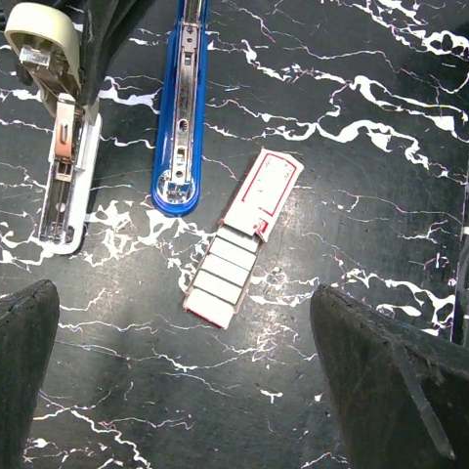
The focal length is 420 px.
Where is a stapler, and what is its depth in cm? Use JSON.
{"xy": [182, 107], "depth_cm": 30.8}
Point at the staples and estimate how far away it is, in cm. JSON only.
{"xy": [243, 240], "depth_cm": 31.3}
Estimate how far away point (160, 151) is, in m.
0.32
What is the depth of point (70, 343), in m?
0.30
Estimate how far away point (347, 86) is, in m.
0.35
